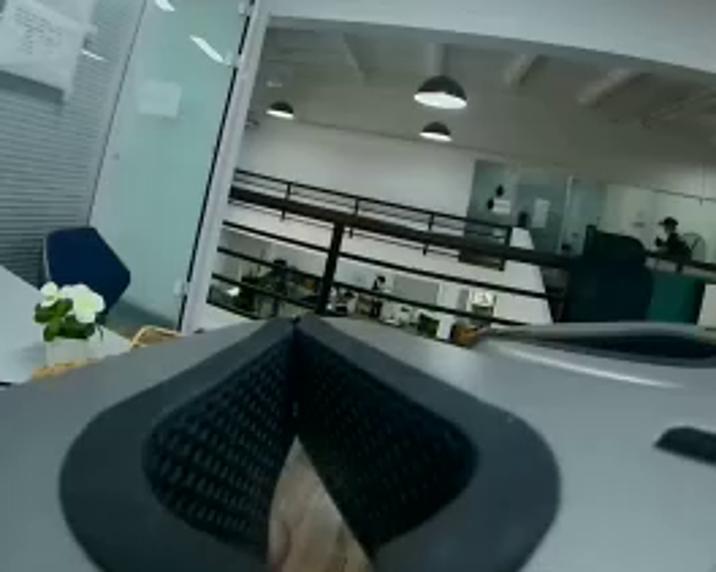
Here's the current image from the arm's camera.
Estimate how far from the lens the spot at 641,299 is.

~2.109 m

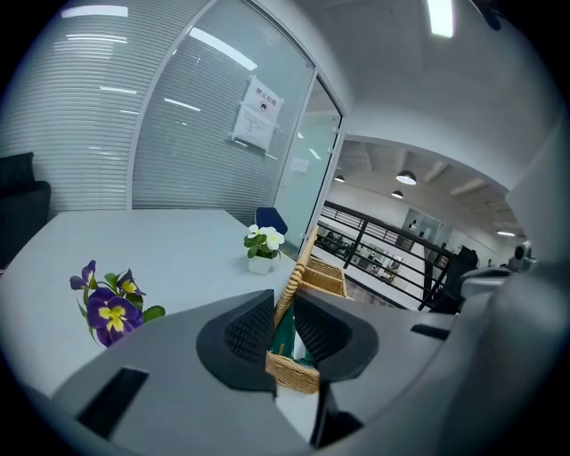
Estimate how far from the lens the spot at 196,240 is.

~0.458 m

